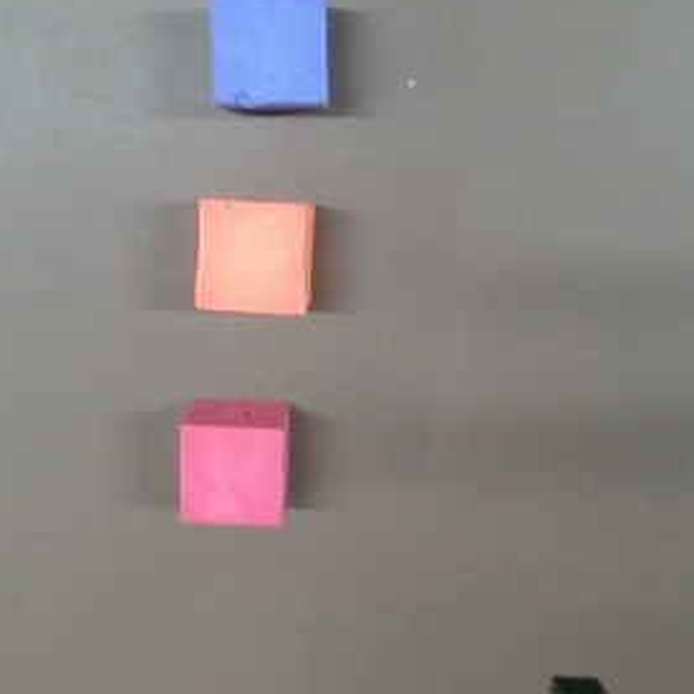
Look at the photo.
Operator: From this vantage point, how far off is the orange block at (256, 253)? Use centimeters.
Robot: Close to 54.5 centimeters.
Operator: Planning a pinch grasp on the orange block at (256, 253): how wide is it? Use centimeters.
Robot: Approximately 6.5 centimeters.
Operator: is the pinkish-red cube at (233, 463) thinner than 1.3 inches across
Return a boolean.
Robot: false
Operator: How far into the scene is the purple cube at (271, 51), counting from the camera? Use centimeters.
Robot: About 51.8 centimeters from the camera.
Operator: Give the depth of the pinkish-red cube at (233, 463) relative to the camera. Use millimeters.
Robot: Roughly 566 millimeters.
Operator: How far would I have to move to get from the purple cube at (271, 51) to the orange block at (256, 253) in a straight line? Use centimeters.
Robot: Roughly 10.8 centimeters.
